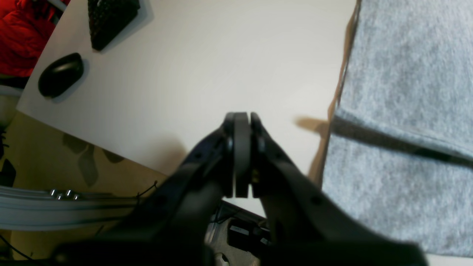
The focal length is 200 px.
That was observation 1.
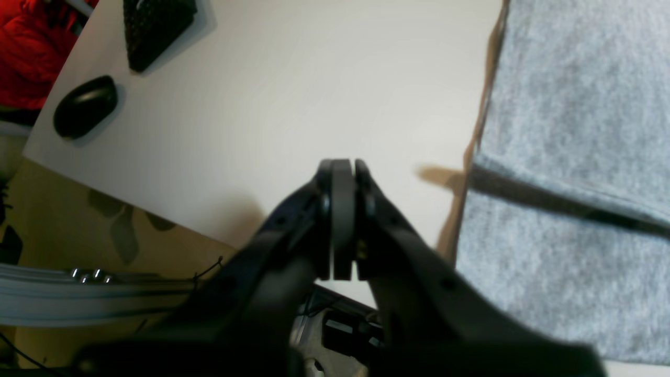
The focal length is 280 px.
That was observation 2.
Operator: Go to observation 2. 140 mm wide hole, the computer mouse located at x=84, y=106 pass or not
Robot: yes
